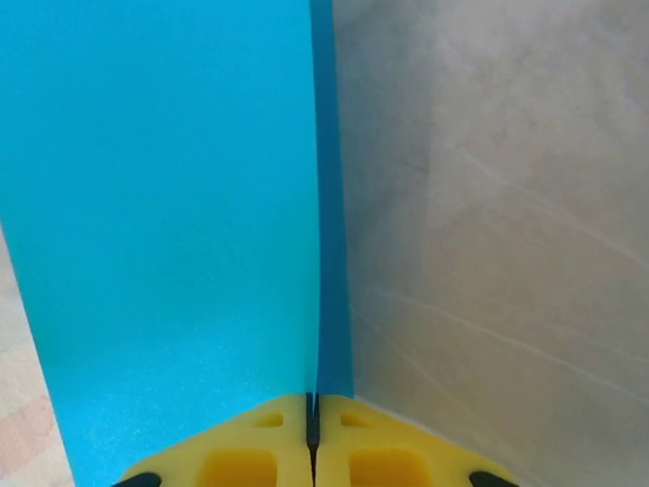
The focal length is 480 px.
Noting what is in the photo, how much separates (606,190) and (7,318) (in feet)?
0.79

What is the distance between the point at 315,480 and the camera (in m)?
0.06

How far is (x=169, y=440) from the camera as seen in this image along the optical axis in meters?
0.13

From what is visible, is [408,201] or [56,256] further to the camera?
[56,256]

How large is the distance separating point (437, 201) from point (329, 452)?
41 mm

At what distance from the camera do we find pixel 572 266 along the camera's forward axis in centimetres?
6.8

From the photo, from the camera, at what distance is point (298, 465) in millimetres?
65

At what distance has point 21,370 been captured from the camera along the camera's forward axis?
0.23 m

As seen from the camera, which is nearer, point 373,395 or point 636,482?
point 636,482

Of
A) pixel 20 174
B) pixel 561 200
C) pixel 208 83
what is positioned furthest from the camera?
pixel 20 174

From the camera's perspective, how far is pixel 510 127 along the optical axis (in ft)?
0.22

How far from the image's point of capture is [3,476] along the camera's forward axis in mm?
335

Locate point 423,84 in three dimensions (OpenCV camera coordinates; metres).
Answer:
(0.014, -0.023, 0.071)

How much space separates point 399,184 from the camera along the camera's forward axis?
78mm

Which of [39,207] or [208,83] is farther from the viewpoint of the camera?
[39,207]

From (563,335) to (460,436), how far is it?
3.0cm

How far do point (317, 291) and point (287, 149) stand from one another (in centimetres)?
2.8

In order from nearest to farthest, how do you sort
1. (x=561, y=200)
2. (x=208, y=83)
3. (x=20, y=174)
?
(x=561, y=200) → (x=208, y=83) → (x=20, y=174)

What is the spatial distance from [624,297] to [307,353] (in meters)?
0.06

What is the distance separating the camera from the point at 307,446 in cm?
7.0

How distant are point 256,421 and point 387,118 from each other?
0.176ft

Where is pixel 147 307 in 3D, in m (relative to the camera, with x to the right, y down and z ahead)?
(-0.045, 0.016, 0.119)

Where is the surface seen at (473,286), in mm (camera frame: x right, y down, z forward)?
(24, 7, 77)
